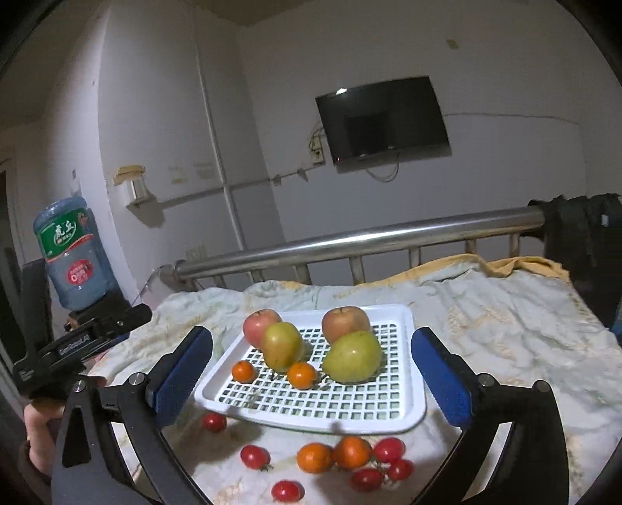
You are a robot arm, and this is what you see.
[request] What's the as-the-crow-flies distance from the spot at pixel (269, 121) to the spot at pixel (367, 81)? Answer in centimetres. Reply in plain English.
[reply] The distance separating the spot at pixel (269, 121) and the spot at pixel (367, 81) is roughly 73.6 cm.
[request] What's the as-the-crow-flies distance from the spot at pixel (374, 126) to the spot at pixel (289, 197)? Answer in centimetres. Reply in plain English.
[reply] The distance separating the spot at pixel (374, 126) and the spot at pixel (289, 197) is roughly 77.2 cm.
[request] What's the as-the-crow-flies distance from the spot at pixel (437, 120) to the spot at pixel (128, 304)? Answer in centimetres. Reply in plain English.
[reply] The distance separating the spot at pixel (437, 120) and the spot at pixel (128, 304) is roughly 184.4 cm.
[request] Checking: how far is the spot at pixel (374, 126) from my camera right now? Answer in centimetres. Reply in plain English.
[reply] The spot at pixel (374, 126) lies at roughly 125.0 cm from the camera.
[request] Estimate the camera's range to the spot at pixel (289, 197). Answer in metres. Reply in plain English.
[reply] The spot at pixel (289, 197) lies at roughly 1.670 m from the camera.
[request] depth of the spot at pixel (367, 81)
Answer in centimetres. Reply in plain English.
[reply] The spot at pixel (367, 81) lies at roughly 119.8 cm from the camera.
